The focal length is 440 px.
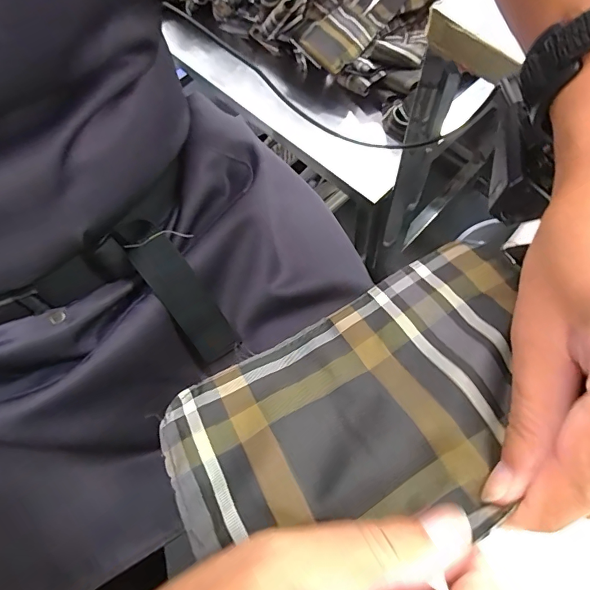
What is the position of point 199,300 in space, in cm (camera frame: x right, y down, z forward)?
(-7.3, 0.5, 34.5)

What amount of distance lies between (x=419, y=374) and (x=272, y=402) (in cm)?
7.0

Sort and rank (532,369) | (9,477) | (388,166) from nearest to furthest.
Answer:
(532,369), (9,477), (388,166)

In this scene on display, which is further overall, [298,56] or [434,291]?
[298,56]

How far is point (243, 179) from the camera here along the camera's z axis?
1.279 feet

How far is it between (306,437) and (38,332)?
24.4 centimetres

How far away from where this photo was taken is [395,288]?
23.3cm

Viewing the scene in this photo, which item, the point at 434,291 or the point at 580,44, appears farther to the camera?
the point at 434,291

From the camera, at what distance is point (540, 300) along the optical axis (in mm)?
151

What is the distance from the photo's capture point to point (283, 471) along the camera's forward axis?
0.186 m

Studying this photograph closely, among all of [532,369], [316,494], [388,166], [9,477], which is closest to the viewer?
[532,369]

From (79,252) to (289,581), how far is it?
277mm

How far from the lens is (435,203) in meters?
1.002

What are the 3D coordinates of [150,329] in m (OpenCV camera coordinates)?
(-0.109, 0.026, 0.343)

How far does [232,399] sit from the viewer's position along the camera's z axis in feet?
0.703

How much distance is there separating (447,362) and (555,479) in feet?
0.229

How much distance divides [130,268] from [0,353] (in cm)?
10.9

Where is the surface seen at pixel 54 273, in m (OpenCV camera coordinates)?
(-0.173, -0.015, 0.332)

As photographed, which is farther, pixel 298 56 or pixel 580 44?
pixel 298 56

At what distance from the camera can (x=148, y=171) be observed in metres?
0.344

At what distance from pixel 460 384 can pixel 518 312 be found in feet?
0.141

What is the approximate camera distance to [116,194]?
32.3cm

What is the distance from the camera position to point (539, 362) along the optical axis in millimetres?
150
